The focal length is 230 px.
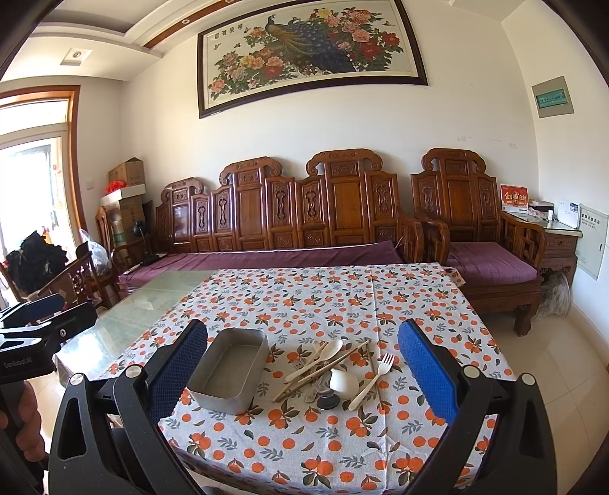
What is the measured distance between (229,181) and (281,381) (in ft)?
5.338

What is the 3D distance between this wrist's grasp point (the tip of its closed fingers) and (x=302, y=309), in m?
0.572

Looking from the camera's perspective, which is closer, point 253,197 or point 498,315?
point 498,315

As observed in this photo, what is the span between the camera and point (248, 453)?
27.3cm

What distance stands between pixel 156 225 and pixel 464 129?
2790mm

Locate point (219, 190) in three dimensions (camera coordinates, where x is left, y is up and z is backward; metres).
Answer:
(0.669, 0.532, -1.749)

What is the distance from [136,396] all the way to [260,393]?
1.369 ft

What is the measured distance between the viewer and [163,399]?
6.6 cm

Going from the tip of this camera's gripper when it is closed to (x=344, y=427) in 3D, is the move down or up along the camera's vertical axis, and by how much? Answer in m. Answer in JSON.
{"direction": "down", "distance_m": 0.248}

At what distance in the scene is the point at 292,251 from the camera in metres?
1.558

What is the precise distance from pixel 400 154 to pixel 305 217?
819mm

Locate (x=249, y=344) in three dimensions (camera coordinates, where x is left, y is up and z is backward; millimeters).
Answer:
(133, -217, -543)

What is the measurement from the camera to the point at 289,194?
1619 mm

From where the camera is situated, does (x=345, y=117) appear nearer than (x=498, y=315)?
No

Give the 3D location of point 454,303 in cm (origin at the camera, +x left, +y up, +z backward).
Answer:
(-45.3, -14.0, -58.6)

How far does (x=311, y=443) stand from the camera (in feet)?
0.946

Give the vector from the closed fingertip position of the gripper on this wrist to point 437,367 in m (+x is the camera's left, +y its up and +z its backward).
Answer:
(-0.051, -0.006, 0.057)

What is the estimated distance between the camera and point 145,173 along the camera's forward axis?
1909 millimetres

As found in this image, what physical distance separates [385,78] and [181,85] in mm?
1775

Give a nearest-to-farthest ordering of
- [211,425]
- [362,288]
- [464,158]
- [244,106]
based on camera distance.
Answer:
[211,425] → [362,288] → [464,158] → [244,106]

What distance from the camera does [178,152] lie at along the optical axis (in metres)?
1.764

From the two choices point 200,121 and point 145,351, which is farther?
point 200,121

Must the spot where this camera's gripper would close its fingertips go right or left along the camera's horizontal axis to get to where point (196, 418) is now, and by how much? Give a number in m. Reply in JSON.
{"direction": "left", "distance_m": 0.206}

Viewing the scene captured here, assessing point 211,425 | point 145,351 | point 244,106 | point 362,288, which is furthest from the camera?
point 244,106

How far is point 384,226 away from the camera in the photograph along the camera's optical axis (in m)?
1.486

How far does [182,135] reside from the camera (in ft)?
5.585

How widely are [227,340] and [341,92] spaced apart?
166.8cm
